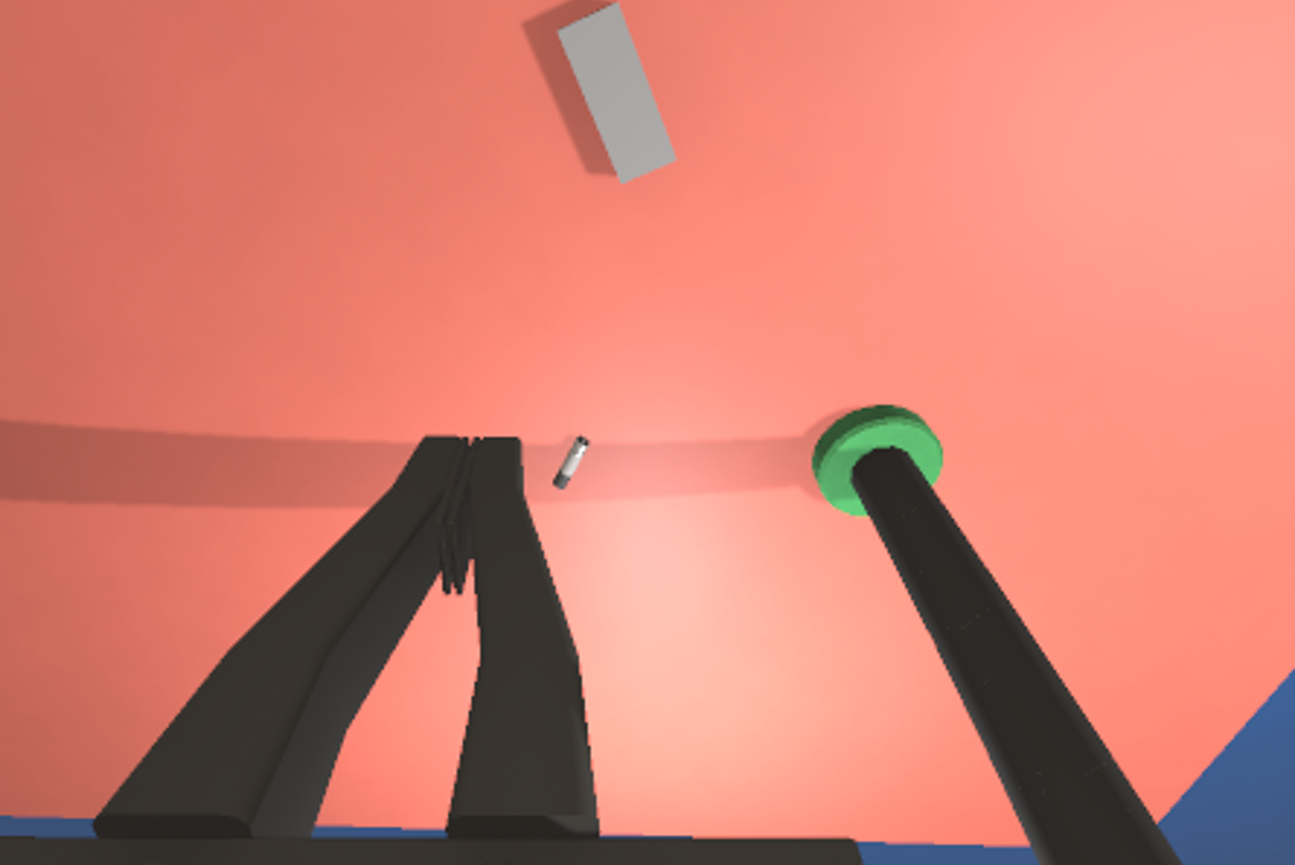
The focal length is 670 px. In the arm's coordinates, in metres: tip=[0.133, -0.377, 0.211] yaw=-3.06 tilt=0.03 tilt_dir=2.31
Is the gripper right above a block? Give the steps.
Block: pixel (618, 91)
Spot straight below the gripper: (545, 169)
Offset right in the image ~ 0.041 m
Offset up in the image ~ 0.046 m
Image right, in the arm's axes = (cos(yaw), sin(yaw)) = (cos(-3.06), sin(-3.06)) = (-0.997, -0.082)
Image up, in the arm's axes = (-sin(yaw), cos(yaw)) = (0.082, -0.997)
Move = offset right * image right + offset up * image up = 0.041 * (-0.997, -0.082) + 0.046 * (0.082, -0.997) = (-0.037, -0.049) m
New position = tip + move = (0.133, -0.377) + (-0.037, -0.049) = (0.096, -0.426) m
Length of the move = sqrt((-0.037)**2 + (-0.049)**2) = 0.061 m
Lined up (within 0.02 m)? 0.061 >= 0.02, so no
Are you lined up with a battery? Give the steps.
Battery: pixel (571, 461)
Spot straight below the gripper: (545, 169)
Offset right in the image ~ 0.014 m
Offset up in the image ~ -0.207 m
Image right, in the arm's axes = (cos(yaw), sin(yaw)) = (cos(-3.06), sin(-3.06)) = (-0.997, -0.082)
Image up, in the arm's axes = (-sin(yaw), cos(yaw)) = (0.082, -0.997)
Move = offset right * image right + offset up * image up = 0.014 * (-0.997, -0.082) + (-0.207) * (0.082, -0.997) = (-0.031, 0.205) m
New position = tip + move = (0.133, -0.377) + (-0.031, 0.205) = (0.102, -0.172) m
Length of the move = sqrt((-0.031)**2 + 0.205**2) = 0.207 m
Lined up (within 0.02 m)? 0.207 >= 0.02, so no
